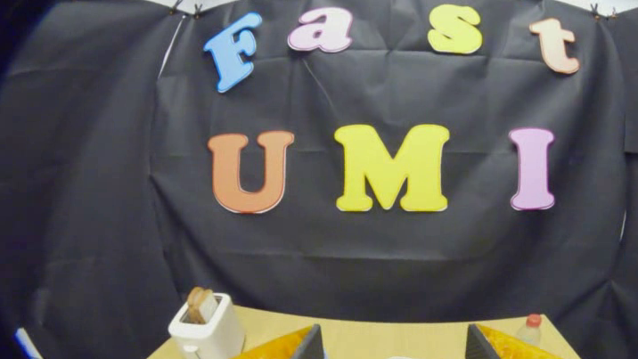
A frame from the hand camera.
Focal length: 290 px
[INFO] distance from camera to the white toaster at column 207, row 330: 20 in
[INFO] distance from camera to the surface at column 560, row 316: 25 in
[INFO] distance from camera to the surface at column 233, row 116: 38 in
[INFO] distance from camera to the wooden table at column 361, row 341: 26 in
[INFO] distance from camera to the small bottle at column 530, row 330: 14 in
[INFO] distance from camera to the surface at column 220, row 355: 19 in
